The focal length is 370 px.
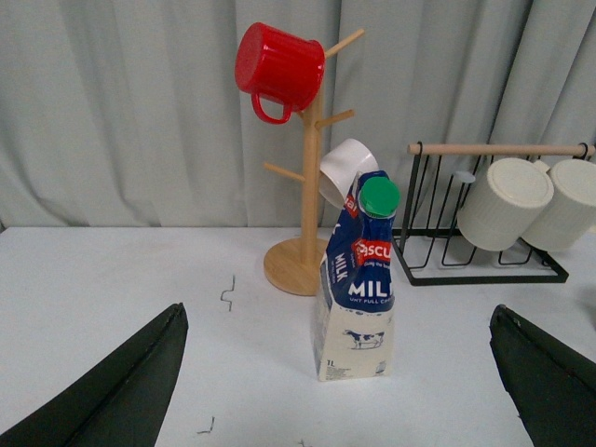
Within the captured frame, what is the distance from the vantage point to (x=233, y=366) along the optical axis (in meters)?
0.39

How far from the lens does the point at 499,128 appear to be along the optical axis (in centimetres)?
52.5

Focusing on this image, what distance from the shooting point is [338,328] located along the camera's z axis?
1.079 ft

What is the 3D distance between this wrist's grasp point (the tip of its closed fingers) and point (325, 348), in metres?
0.27

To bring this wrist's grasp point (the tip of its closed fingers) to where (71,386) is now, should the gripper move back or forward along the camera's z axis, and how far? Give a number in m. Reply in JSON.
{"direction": "back", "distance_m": 0.032}

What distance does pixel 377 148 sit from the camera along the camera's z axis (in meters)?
0.54

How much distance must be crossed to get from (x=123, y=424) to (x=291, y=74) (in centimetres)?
33.7

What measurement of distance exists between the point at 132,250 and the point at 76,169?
0.470 feet

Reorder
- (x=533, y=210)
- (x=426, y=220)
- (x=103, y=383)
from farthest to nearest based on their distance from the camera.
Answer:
(x=426, y=220)
(x=533, y=210)
(x=103, y=383)

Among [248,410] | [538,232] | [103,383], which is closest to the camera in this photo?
[103,383]

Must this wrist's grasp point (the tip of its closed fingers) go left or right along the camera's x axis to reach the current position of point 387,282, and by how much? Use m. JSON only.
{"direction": "right", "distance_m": 0.063}

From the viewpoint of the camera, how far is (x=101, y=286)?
1.641 feet

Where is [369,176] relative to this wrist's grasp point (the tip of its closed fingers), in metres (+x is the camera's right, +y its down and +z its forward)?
(0.047, -0.063, 0.193)

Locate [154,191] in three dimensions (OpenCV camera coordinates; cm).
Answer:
(-22.0, -5.8, 56.7)

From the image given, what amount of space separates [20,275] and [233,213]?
313 millimetres

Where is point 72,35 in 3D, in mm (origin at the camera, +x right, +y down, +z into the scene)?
(-268, -230, 437)

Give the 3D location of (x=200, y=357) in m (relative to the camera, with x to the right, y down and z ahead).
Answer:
(-0.105, 0.138, 0.401)

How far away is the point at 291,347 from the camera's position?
414 mm

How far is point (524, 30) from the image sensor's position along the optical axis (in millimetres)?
461

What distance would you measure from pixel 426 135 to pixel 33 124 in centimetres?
55.4

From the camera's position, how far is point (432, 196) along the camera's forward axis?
57.0 centimetres

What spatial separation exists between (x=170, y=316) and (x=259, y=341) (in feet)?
1.14

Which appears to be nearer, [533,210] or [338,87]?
[533,210]

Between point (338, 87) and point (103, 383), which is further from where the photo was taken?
point (338, 87)

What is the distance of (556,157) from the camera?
0.51 m

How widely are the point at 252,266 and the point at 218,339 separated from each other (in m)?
0.14

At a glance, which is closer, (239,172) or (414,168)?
(414,168)
